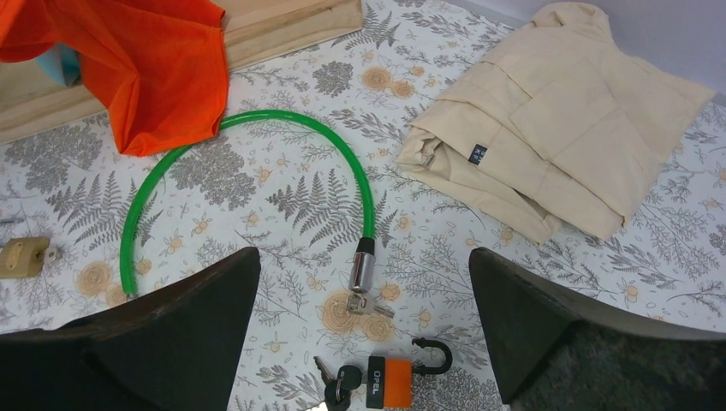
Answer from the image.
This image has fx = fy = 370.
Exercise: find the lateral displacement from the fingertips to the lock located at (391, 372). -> right by 25 mm
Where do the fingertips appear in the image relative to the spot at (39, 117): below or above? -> below
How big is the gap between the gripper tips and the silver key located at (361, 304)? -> 249 mm
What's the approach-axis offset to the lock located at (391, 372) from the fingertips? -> 25 mm
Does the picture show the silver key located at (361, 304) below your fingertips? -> yes
